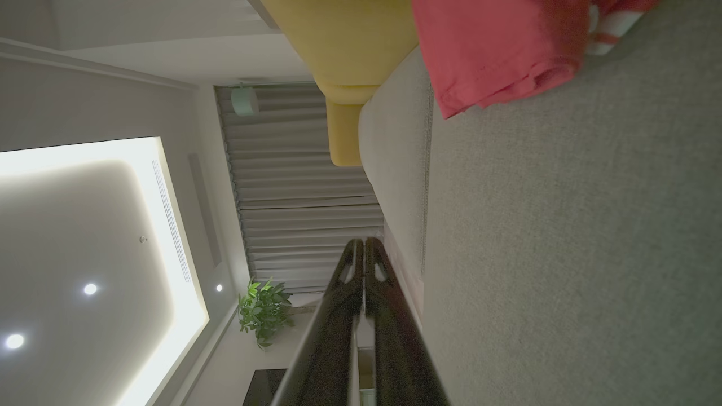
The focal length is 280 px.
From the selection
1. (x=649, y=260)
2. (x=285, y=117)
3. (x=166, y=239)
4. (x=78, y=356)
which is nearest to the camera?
(x=649, y=260)

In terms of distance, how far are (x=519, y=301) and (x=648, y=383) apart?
0.08 m

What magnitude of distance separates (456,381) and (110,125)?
115.20 inches

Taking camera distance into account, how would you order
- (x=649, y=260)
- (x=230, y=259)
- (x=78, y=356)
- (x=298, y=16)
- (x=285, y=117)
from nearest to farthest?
1. (x=649, y=260)
2. (x=298, y=16)
3. (x=78, y=356)
4. (x=285, y=117)
5. (x=230, y=259)

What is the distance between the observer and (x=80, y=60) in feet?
5.63

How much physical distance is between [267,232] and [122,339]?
1987 mm

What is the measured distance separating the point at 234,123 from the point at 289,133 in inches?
26.76

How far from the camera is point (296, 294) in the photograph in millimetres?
4294

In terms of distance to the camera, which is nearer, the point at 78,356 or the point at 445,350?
the point at 445,350

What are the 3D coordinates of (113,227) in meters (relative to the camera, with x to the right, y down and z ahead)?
(-2.099, 0.017, 2.293)

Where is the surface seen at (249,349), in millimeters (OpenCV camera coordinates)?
(-1333, 1473, 3282)

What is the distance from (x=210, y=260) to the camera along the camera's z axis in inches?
141.45

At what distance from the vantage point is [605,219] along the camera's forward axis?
0.398ft

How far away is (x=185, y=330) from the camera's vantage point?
3139 millimetres

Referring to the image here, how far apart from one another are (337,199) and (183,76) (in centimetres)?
213.3

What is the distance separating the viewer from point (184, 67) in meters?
2.22

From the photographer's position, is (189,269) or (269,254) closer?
(189,269)

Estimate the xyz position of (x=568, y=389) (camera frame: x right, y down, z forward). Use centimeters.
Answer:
(11.2, 8.9, 14.6)

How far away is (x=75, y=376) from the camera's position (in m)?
1.89

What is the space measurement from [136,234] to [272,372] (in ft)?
6.19

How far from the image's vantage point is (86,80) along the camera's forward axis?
1.89 meters

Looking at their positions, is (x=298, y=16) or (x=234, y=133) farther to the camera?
(x=234, y=133)

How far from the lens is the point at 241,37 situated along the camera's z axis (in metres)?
1.56
